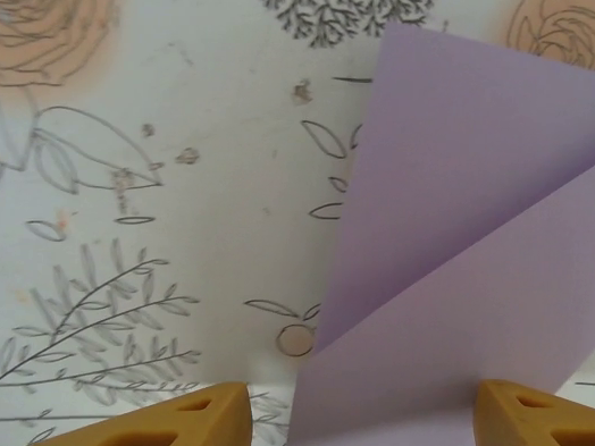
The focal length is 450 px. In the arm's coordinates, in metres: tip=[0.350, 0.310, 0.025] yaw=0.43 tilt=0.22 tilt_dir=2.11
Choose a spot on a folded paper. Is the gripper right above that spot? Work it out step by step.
Folded paper: at (496, 253)
Spot straight below the gripper: (364, 394)
Offset right in the picture: about 0.028 m
Offset up in the picture: about 0.031 m
Picture right, in the arm's axes = (cos(yaw), sin(yaw)) = (cos(0.43), sin(0.43)) = (0.909, 0.417)
Picture up, in the arm's axes = (-sin(yaw), cos(yaw)) = (-0.417, 0.909)
Move = offset right * picture right + offset up * picture up = 0.028 * (0.909, 0.417) + 0.031 * (-0.417, 0.909) = (0.013, 0.040) m
Target = tip + move = (0.350, 0.310) + (0.013, 0.040) = (0.363, 0.350) m
Length of the move = sqrt(0.013^2 + 0.040^2) = 0.042 m
Lined up (within 0.02 m)? 0.042 >= 0.02, so no
